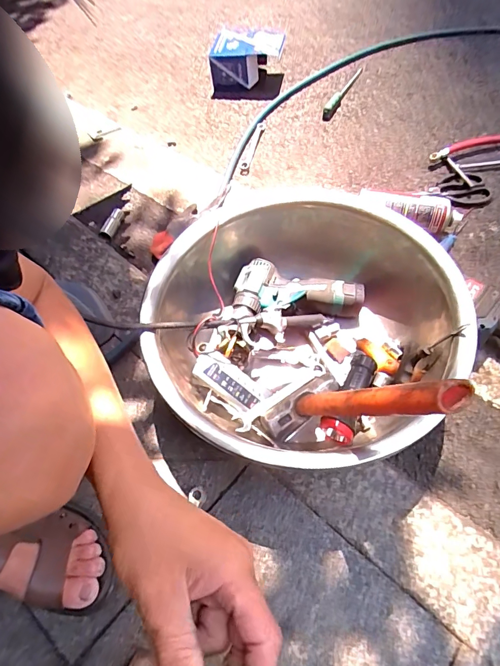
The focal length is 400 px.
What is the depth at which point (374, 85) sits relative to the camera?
1.120 metres

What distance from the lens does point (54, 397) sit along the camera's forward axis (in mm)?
167

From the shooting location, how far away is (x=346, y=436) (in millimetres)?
509

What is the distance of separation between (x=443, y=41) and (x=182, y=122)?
2.722 ft

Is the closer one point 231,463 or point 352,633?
point 352,633

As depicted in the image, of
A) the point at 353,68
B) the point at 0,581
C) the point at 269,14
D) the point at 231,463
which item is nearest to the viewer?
the point at 0,581

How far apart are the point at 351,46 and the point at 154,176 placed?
2.441 ft

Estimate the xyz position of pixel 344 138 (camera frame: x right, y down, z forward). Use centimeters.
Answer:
(21.7, -45.0, 92.5)

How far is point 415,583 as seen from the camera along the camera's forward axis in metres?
0.465

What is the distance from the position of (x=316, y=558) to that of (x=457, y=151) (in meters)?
0.837

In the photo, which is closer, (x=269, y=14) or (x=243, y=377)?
(x=243, y=377)

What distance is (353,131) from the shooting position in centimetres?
97.0

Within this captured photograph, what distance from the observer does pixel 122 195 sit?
2.936ft

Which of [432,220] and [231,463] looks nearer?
[231,463]

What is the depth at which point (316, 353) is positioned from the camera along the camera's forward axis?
0.627m

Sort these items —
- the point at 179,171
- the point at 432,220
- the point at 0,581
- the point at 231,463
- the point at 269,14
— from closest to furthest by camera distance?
the point at 0,581, the point at 231,463, the point at 432,220, the point at 179,171, the point at 269,14

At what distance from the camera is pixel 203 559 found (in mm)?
229

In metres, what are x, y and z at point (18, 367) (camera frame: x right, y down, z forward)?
(-0.092, 0.014, 0.159)

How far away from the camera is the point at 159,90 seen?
1.130 meters

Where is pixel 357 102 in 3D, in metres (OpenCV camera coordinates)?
(0.272, -0.583, 1.010)

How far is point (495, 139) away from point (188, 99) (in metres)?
0.754

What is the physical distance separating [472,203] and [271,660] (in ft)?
2.727
